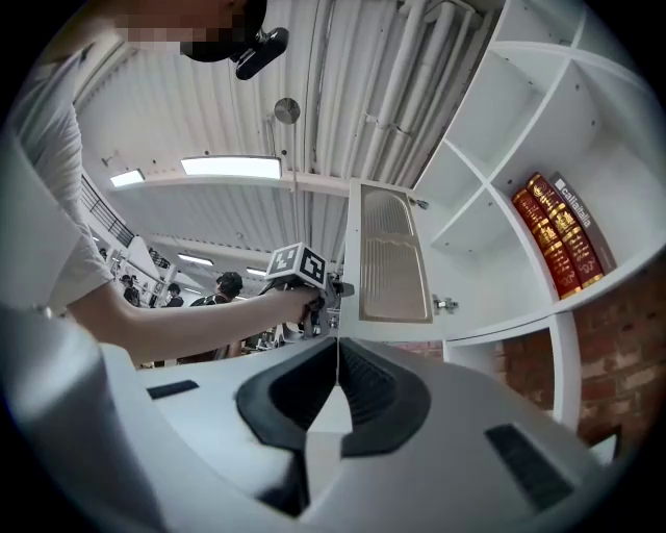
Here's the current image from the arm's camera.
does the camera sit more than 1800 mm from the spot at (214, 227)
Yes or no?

yes

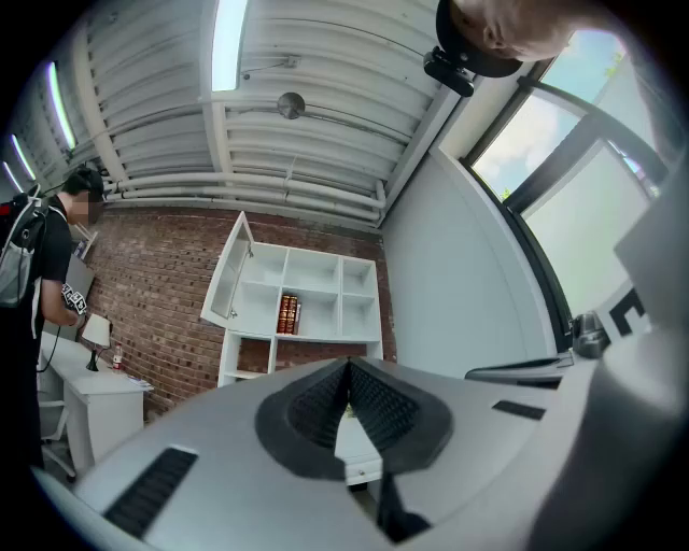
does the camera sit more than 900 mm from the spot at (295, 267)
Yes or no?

yes

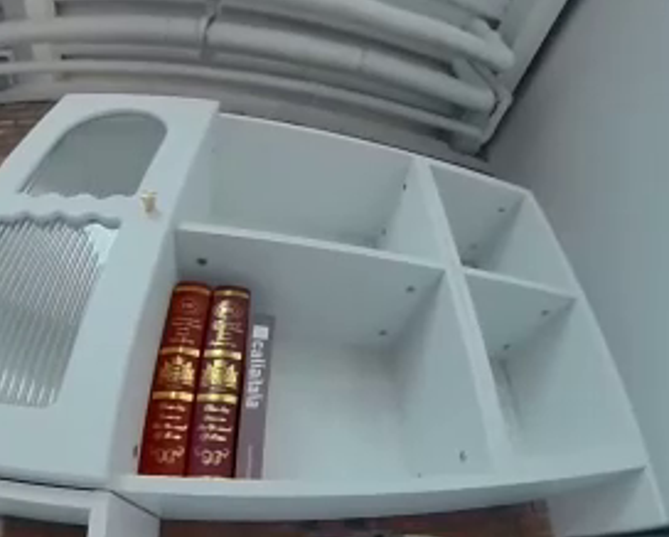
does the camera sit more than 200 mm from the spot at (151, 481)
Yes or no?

yes

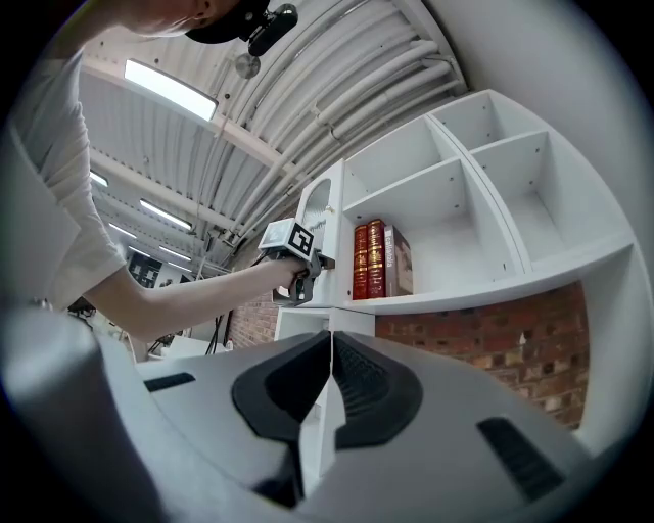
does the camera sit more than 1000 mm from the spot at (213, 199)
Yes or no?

yes

